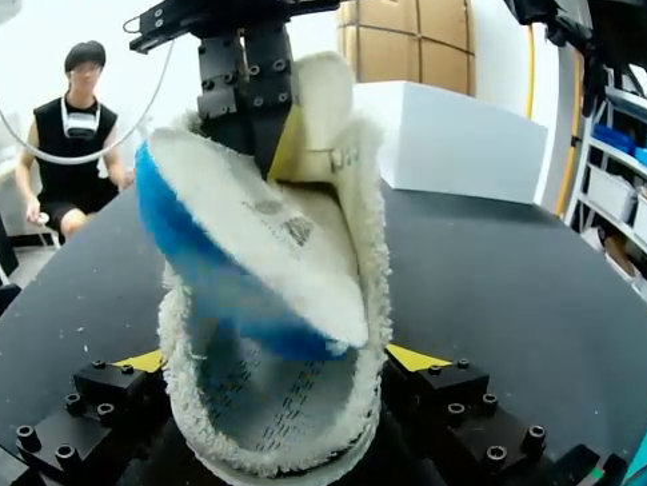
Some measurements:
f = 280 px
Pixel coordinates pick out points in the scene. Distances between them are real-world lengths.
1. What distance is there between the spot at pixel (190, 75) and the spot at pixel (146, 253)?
1472 mm
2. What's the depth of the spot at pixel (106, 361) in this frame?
101 mm
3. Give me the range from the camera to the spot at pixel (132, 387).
56 mm
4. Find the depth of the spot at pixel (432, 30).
1136 mm
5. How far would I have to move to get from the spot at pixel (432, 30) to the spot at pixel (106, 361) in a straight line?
1760 mm
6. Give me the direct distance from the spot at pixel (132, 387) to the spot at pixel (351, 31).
1531 mm
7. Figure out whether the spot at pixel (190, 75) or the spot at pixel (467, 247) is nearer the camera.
the spot at pixel (467, 247)
